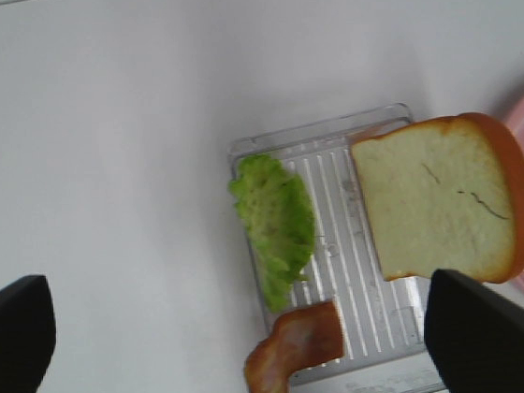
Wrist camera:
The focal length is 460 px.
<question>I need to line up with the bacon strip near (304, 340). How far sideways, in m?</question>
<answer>0.052 m to the right</answer>
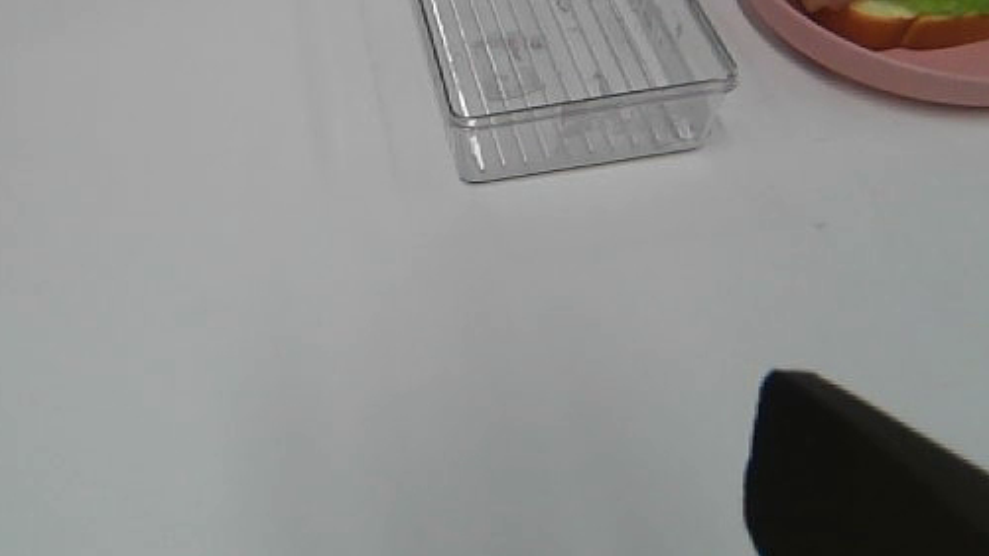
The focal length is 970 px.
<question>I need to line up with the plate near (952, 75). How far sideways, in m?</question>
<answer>0.284 m to the right</answer>
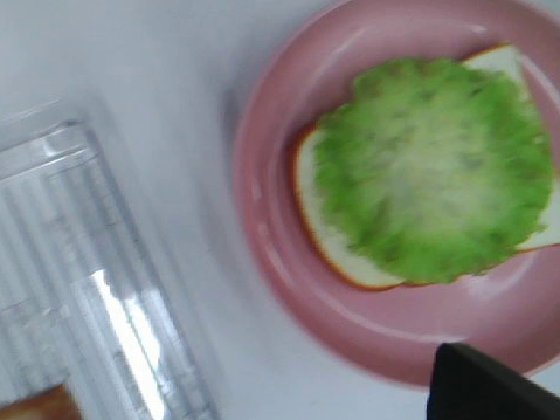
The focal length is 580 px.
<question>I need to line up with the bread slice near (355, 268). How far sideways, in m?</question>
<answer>0.084 m to the right</answer>
